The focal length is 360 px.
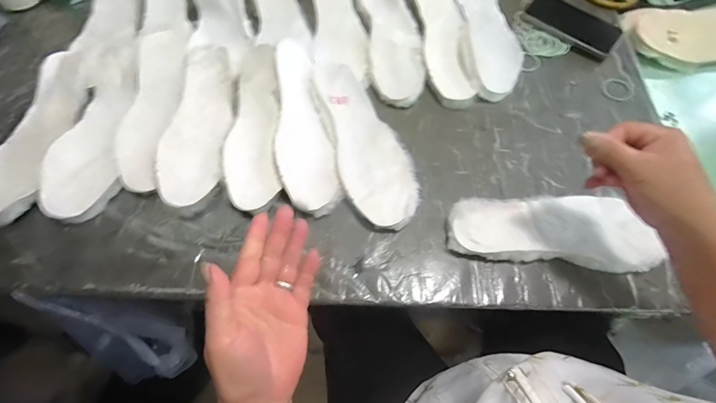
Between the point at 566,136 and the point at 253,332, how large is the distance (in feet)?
1.64

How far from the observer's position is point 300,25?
2.038 feet

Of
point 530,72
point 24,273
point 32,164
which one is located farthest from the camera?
point 530,72

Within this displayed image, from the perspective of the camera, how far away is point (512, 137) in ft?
1.75

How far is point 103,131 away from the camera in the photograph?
0.49 meters

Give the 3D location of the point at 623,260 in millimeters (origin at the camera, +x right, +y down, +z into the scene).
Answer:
(318, 71, 436)

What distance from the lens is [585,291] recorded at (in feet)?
1.43

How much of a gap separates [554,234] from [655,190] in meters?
0.14

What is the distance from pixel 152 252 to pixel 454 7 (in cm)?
60.8

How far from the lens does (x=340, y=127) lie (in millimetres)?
515

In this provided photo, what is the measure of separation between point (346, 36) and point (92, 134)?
40.4 centimetres

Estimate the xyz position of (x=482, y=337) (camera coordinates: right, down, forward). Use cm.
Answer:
(19.2, 20.9, 56.2)

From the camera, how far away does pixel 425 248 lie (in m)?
0.46

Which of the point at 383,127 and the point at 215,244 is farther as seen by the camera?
the point at 383,127

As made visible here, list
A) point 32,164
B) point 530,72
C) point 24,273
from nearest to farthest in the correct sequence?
point 24,273 < point 32,164 < point 530,72

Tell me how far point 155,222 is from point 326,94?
28.9 centimetres

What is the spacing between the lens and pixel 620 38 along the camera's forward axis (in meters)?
0.59

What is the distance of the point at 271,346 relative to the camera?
11.61 inches

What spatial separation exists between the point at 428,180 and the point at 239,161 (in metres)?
0.25

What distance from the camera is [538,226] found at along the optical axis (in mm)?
456

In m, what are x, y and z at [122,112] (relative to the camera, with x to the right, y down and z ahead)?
(-0.331, -0.126, 0.513)

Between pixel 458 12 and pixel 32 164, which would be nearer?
pixel 32 164

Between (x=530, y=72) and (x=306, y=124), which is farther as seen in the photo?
(x=530, y=72)
